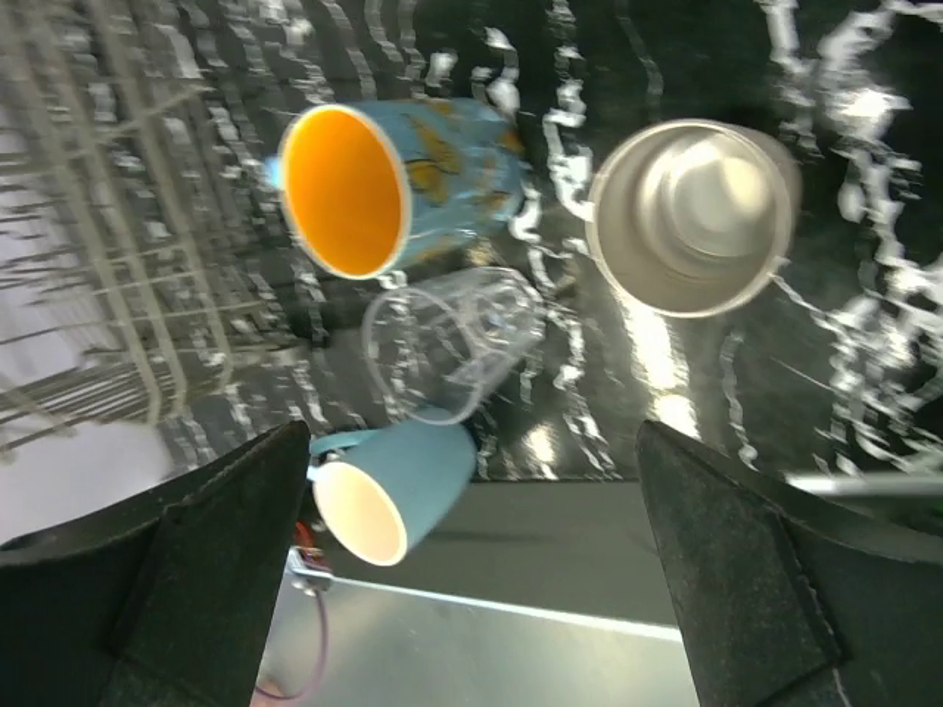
Operator: Should a rope on the metal cup be pulled leftwards to centre it in the frame?
Robot: yes
Operator: Does the metal cup come before or after the image centre in a left-to-right scan?
Robot: after
Operator: Were the teal mug moved across to the gripper's other side, would it appear right of the gripper in the image?
Robot: yes
